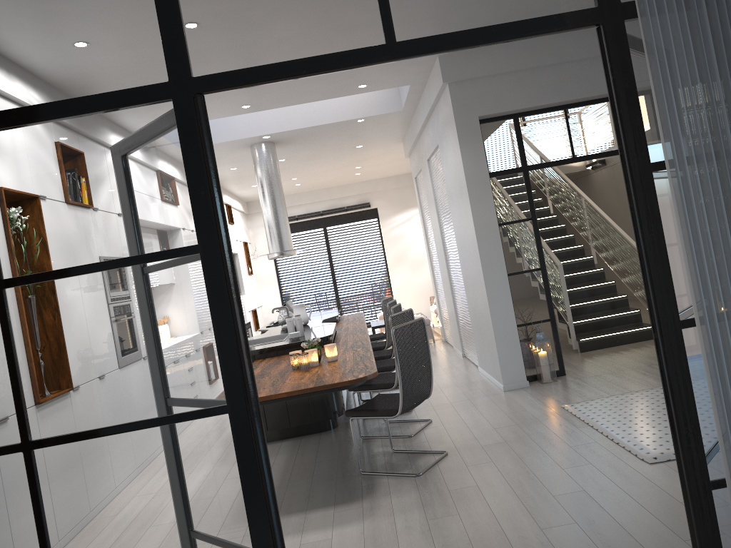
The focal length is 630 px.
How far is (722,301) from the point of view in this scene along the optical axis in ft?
5.76

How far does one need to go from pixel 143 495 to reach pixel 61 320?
607mm

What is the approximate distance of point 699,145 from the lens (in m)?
1.77

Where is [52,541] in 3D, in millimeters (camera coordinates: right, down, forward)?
(-980, 889, 1982)

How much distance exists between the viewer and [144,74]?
6.58 feet

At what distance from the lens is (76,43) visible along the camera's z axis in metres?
2.00

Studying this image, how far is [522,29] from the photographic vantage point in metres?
2.02

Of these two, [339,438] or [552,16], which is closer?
[552,16]

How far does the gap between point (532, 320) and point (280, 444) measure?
109 inches

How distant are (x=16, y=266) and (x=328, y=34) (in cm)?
123

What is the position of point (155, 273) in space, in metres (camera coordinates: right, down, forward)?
(-0.66, 0.05, 2.00)

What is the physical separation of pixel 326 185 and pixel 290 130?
5.95 m

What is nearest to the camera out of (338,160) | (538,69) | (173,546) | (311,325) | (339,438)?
(173,546)

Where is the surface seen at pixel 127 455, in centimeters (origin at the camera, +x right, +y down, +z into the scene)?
(-75, 62, 199)

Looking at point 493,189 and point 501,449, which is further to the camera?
point 493,189

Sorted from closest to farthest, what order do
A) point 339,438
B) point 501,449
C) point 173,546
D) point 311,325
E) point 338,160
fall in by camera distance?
point 173,546 → point 501,449 → point 339,438 → point 311,325 → point 338,160

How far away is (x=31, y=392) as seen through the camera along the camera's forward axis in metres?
1.99

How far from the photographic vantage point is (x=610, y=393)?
17.8ft

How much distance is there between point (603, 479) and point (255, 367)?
9.21 feet

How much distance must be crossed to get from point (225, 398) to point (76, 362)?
19.0 inches

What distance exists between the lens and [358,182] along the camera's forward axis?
47.7 ft

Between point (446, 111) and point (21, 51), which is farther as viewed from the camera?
point (446, 111)

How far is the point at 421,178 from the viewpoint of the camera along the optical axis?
31.7 ft
